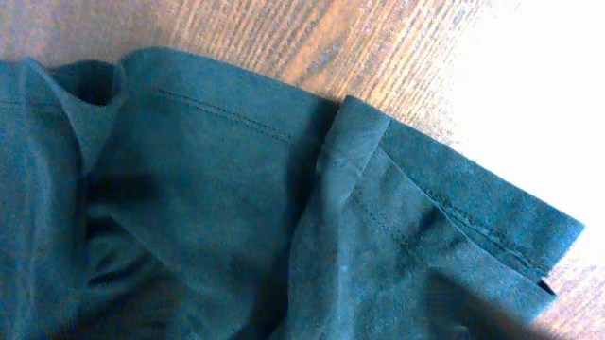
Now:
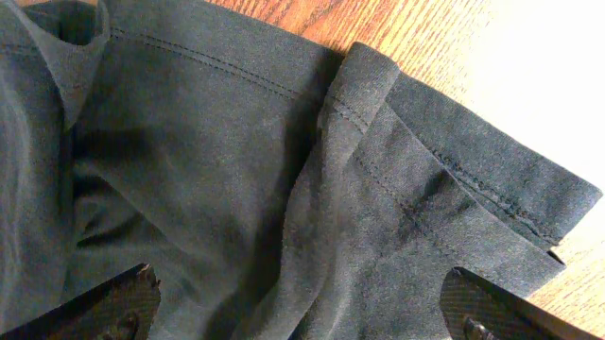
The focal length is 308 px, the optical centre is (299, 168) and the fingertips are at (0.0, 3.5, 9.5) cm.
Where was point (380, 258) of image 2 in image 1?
[380, 291]
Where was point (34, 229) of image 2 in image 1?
[49, 270]
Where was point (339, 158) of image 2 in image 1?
[339, 200]
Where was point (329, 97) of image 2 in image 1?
[327, 146]
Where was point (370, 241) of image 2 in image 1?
[369, 274]
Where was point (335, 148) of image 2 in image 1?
[334, 193]
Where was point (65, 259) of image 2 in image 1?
[77, 297]
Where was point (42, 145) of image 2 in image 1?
[60, 191]
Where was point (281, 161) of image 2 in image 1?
[283, 200]
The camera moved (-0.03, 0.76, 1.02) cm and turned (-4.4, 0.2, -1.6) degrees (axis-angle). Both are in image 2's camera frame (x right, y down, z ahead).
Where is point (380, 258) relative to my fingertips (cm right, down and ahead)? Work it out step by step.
In image 1: (380, 291)
Lens distortion: small
Without the rotation = (380, 291) rotated by (4.4, -0.2, 1.6) degrees = (374, 266)
Disparity in y = 266 − 258 = 8 px, too small to triangulate
Depth ≈ 14.2 cm
Right of the camera = (x − centre x) × depth / focal length = (380 − 299) × 14.2 / 308 = 3.7 cm
Down from the camera = (y − centre y) × depth / focal length = (258 − 168) × 14.2 / 308 = 4.1 cm
From the fingertips = (right, down, depth) − fingertips = (3.7, 4.1, 14.2) − (0.0, 3.5, 9.5) = (3.7, 0.6, 4.7) cm
Would closing now pinch that exact spot? no
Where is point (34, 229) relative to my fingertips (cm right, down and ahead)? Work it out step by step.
In image 1: (49, 270)
Lens distortion: small
Without the rotation = (49, 270) rotated by (4.4, -0.2, 1.6) degrees = (50, 238)
Disparity in x = 50 − 34 = 16 px
Pixels from centre = 50 − 299 = -249 px
Depth = (focal length × move right − pixels from centre × move ahead) / disparity = (308 × (-0.03) − (-249) × 1.02) / 16 = (-9.24 − (-253.98)) / 16 = 244.74 / 16 = 15.3 cm
Right of the camera ≈ -13.4 cm
Down from the camera ≈ 3.1 cm
From the fingertips = (right, down, depth) − fingertips = (-13.4, 3.1, 15.3) − (0.0, 3.5, 9.5) = (-13.4, -0.4, 5.8) cm
Would closing now pinch that exact spot? no
